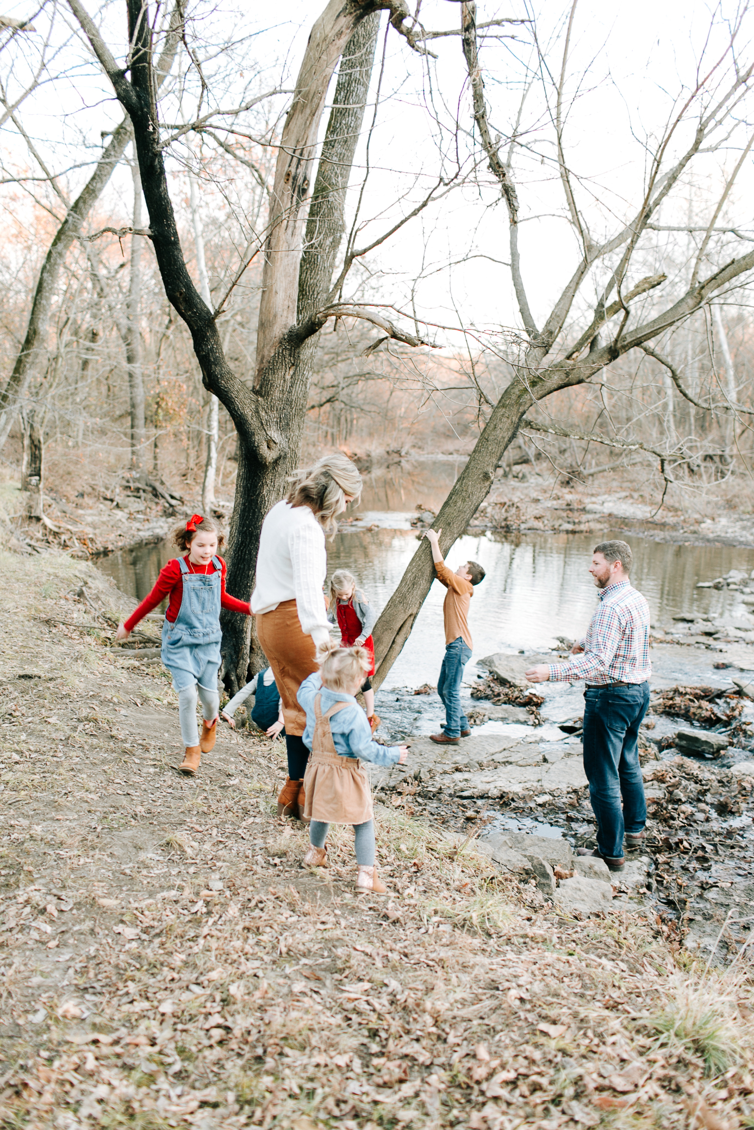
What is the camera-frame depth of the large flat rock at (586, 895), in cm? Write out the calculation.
Edge pixels: (555, 889), (611, 901)
Physical span parallel to the image plane ≈ 34.5 cm
Apparent span = sqrt((611 - 555)^2 + (901 - 889)^2) = 57 px
Focal length ≈ 750 px
Depth = focal length * physical span / apparent span = 750 * 34.5 / 57 = 453.9 cm
